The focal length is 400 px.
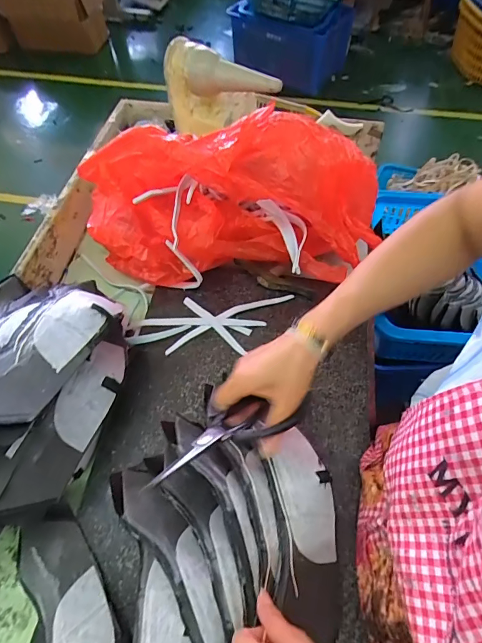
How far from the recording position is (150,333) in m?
0.587

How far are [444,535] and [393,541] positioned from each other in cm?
4.7

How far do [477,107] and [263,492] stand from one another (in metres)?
2.697

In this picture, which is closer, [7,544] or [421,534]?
[421,534]

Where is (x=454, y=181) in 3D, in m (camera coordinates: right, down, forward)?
(0.892, -0.582, 1.658)

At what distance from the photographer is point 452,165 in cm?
170.5

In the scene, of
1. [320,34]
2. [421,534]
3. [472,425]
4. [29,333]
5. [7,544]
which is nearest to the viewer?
[472,425]

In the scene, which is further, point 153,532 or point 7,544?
point 7,544

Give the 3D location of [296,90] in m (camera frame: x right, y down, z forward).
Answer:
(0.337, -1.408, 2.427)

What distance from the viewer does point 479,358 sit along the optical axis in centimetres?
24.3

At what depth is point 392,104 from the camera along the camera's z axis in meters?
2.268

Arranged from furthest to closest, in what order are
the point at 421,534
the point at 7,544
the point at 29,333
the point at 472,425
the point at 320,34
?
1. the point at 320,34
2. the point at 7,544
3. the point at 29,333
4. the point at 421,534
5. the point at 472,425

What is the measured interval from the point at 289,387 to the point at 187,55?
56.2 cm

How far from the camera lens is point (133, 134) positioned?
55.7 centimetres

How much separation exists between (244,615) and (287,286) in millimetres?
416

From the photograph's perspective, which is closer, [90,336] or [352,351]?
[90,336]

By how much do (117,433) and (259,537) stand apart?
0.226 meters

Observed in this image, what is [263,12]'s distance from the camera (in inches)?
84.37

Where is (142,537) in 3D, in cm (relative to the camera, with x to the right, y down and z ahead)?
(-10.3, 22.4, 41.3)

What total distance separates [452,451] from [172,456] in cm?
29.2

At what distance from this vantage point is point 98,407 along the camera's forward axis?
0.467 m

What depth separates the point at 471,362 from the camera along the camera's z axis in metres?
0.251

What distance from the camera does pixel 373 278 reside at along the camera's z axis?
37.3cm
